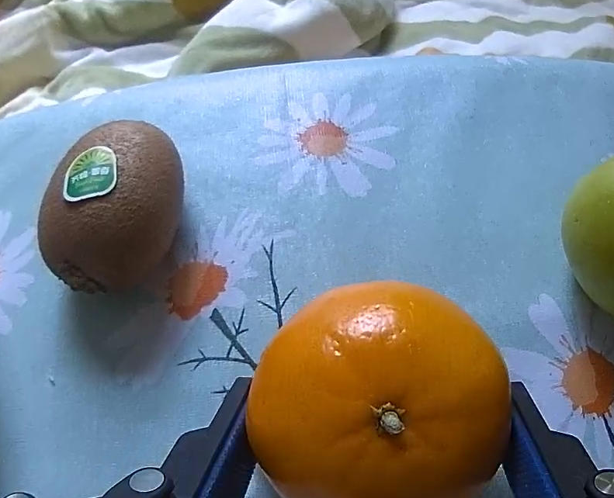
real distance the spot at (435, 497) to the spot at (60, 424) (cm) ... 11.9
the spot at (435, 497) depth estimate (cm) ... 8.0
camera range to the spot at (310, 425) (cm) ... 8.3
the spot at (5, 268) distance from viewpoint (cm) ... 16.5
